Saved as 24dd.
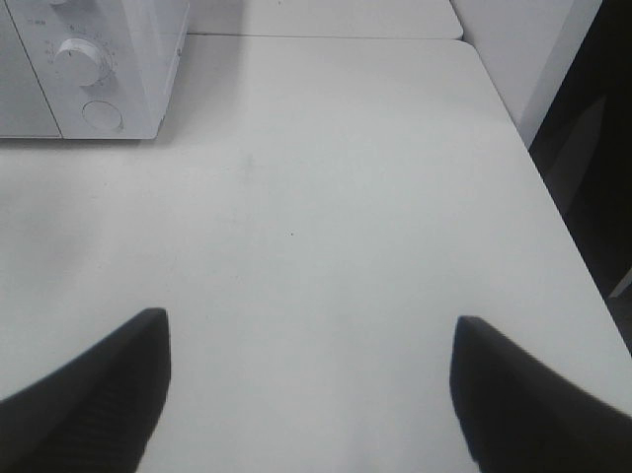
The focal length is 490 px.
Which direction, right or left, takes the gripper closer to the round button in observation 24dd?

Left.

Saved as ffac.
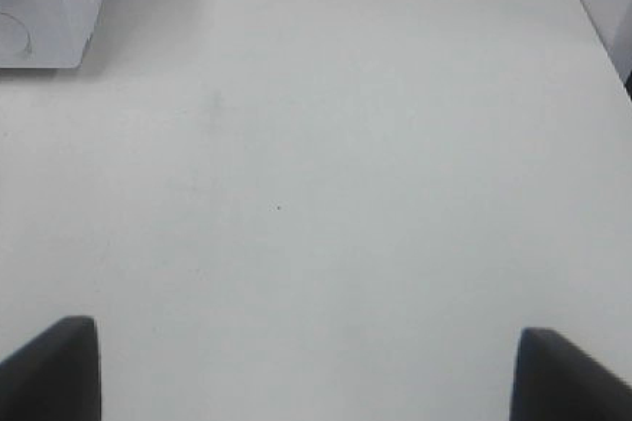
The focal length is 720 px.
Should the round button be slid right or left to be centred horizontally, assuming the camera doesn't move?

Right.

